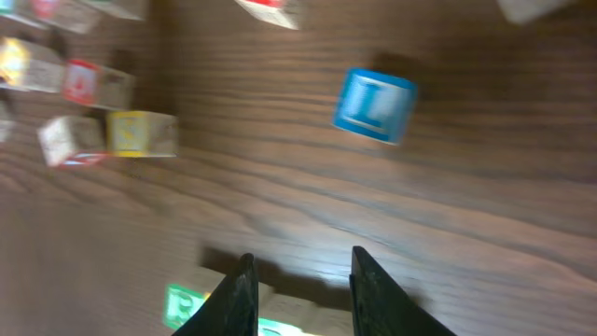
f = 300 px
> With the camera turned upside down around its lens axis, which side of the cube seen at (71,139) would the block seen at (378,97) be on, left or right?
left
> If you cut out the cube seen at (71,139) and the block seen at (378,97) and pasted them in a row reversing their left-to-right order, which would be leftmost, the cube seen at (71,139) or the block seen at (378,97)?
the block
> At a constant speed, which of the block seen at (378,97) or the cube seen at (71,139) would the camera reach sooner if heading straight for it?
the block
